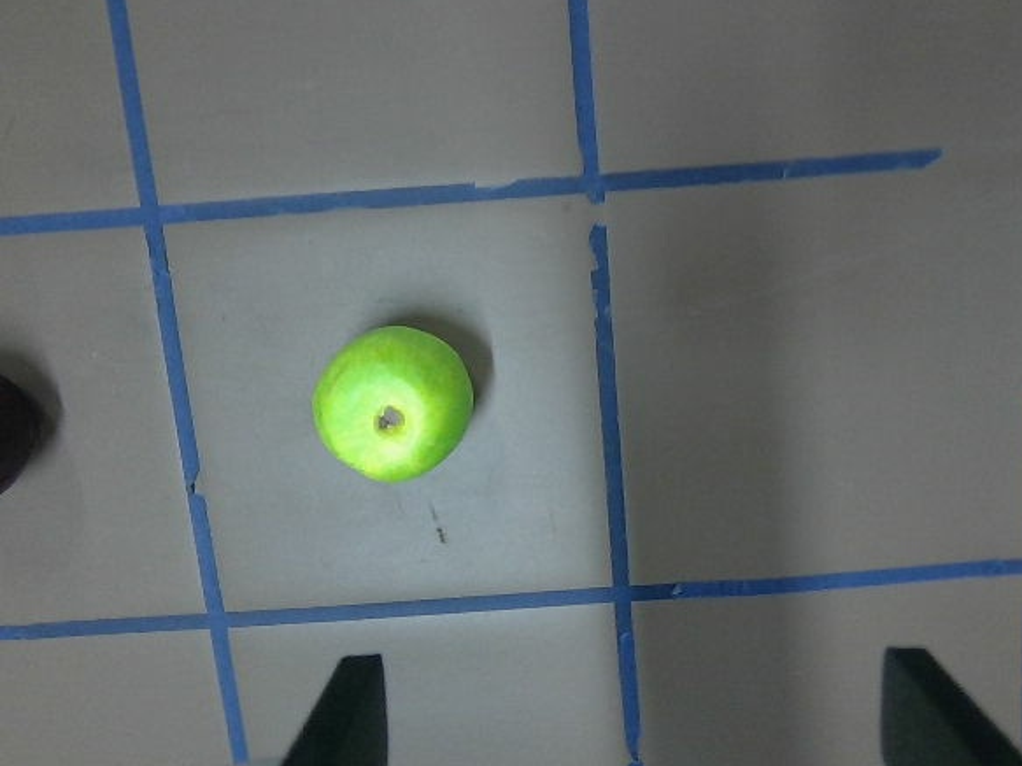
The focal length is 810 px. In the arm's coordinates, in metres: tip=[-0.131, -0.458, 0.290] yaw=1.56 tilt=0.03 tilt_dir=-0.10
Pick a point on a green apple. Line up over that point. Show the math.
Green apple: pixel (391, 404)
Going straight down, the gripper lands at: (593, 400)
Gap right in the picture ≈ -0.097 m
Gap up in the picture ≈ 0.013 m
Picture right, in the arm's axes = (cos(yaw), sin(yaw)) = (cos(1.56), sin(1.56)) = (0.011, 1.000)
Picture up, in the arm's axes = (-sin(yaw), cos(yaw)) = (-1.000, 0.011)
Move = gap right × picture right + gap up × picture up = -0.097 × (0.011, 1.000) + 0.013 × (-1.000, 0.011) = (-0.014, -0.097) m
New position = tip + move = (-0.131, -0.458) + (-0.014, -0.097) = (-0.145, -0.555) m
Distance to move = √((-0.014)² + (-0.097)²) = 0.098 m
Lined up before the move (within 0.02 m)? 0.098 ≥ 0.02, so no
